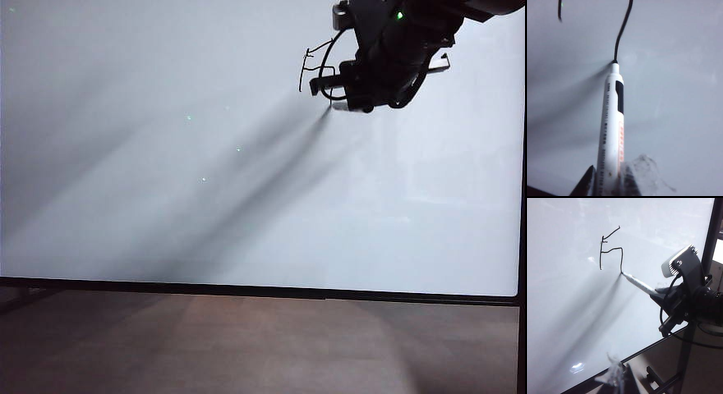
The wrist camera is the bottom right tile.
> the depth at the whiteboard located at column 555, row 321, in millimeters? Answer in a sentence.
The whiteboard located at column 555, row 321 appears at a camera distance of 419 mm.
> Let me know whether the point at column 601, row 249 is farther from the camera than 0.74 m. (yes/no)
No
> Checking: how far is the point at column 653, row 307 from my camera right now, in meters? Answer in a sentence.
From where the picture was taken, the point at column 653, row 307 is about 0.576 m away.
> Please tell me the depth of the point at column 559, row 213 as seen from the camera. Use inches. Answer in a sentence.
The point at column 559, row 213 has a depth from the camera of 12.9 in.
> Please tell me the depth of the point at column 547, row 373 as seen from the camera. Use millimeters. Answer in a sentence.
The point at column 547, row 373 appears at a camera distance of 474 mm.
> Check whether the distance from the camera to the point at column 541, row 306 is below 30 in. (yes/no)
Yes
